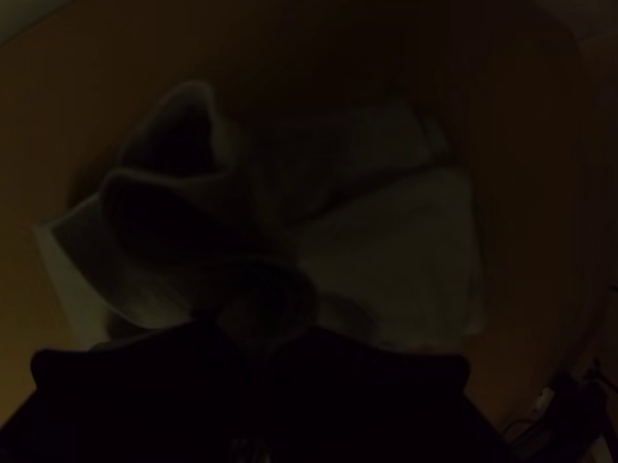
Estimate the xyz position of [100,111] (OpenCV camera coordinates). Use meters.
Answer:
(-0.172, -0.107, 0.193)

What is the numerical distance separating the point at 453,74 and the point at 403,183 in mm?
160

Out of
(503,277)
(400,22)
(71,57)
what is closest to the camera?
(71,57)

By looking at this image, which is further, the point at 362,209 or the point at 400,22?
the point at 400,22

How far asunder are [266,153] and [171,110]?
0.241 feet

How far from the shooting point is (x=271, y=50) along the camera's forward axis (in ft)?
0.71

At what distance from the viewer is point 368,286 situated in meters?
0.20

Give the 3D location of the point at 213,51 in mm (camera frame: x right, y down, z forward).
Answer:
(-73, -154, 208)

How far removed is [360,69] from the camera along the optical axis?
0.766 feet

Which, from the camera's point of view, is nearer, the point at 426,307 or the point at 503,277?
the point at 426,307

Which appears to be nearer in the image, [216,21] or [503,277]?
[216,21]

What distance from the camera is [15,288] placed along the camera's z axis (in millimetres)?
184

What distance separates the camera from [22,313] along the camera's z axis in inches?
7.38

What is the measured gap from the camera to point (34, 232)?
7.35 inches

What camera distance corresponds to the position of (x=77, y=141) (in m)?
0.19

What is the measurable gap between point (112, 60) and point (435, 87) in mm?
305

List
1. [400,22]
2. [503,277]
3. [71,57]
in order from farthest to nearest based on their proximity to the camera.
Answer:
[503,277], [400,22], [71,57]

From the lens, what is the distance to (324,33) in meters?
0.23

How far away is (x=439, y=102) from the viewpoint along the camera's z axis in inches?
9.88

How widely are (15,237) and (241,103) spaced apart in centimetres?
25.5

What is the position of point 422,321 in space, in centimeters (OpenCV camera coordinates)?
(9.2, 6.9, 21.5)

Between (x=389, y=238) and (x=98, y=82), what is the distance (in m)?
0.28

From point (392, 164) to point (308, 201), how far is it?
8.3cm
